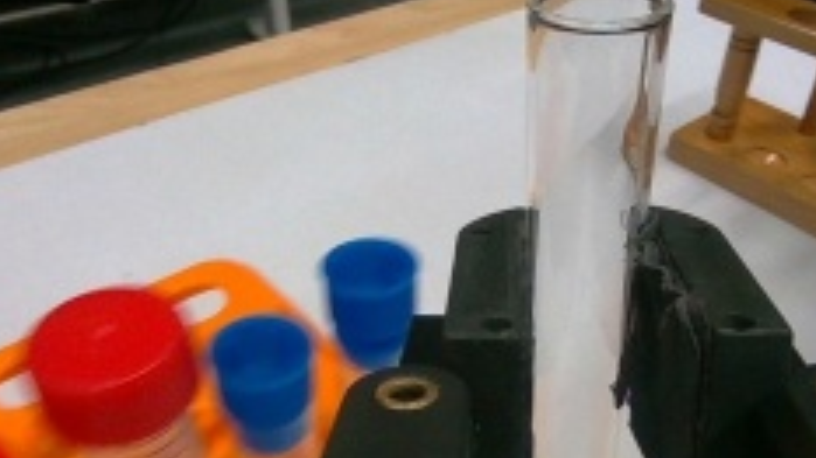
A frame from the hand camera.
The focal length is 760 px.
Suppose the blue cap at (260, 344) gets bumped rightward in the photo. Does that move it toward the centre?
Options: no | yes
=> yes
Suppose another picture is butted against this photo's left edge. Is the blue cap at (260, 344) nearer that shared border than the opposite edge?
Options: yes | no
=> yes
